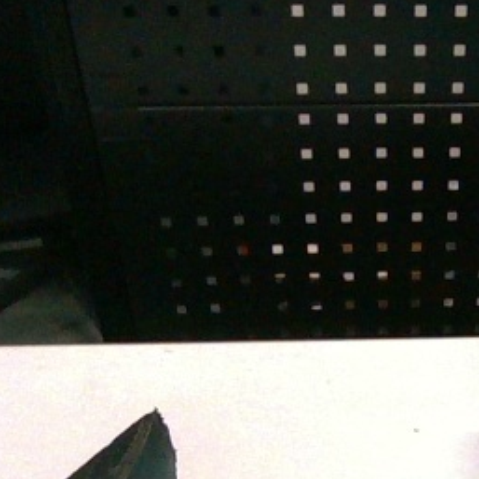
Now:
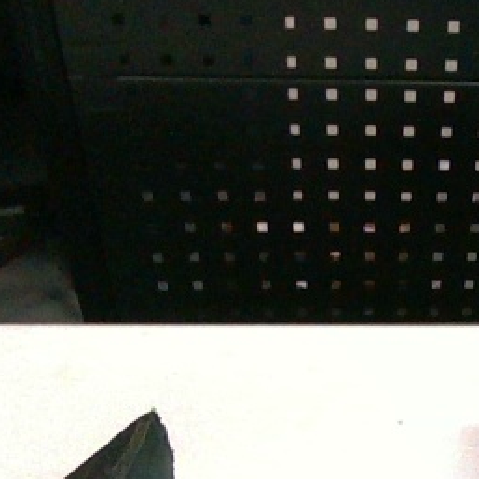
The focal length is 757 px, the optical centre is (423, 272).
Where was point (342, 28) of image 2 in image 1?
[351, 55]
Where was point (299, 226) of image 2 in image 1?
[313, 248]
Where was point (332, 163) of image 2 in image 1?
[344, 185]
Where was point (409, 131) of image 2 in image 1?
[418, 152]
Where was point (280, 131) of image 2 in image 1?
[293, 156]
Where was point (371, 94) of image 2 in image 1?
[381, 117]
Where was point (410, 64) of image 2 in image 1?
[418, 87]
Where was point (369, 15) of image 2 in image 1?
[377, 42]
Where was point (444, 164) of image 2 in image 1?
[453, 184]
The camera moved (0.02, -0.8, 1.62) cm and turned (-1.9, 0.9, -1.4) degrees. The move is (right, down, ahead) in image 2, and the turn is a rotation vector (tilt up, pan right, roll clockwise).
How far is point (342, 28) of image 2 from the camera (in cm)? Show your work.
Match in image 1: (351, 55)
Lens distortion: small
With the camera's turn undone = (351, 55) rotated by (1.9, -0.9, 1.4) degrees = (344, 25)
Parallax in y = 25 − 28 = -3 px, too small to triangulate
Depth by eye ≈ 68.3 cm
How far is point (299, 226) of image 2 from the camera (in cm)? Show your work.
Match in image 1: (313, 248)
Lens distortion: small
With the camera's turn undone = (313, 248) rotated by (1.9, -0.9, 1.4) degrees = (302, 220)
Parallax in y = 220 − 226 = -6 px, too small to triangulate
Depth by eye ≈ 78.9 cm
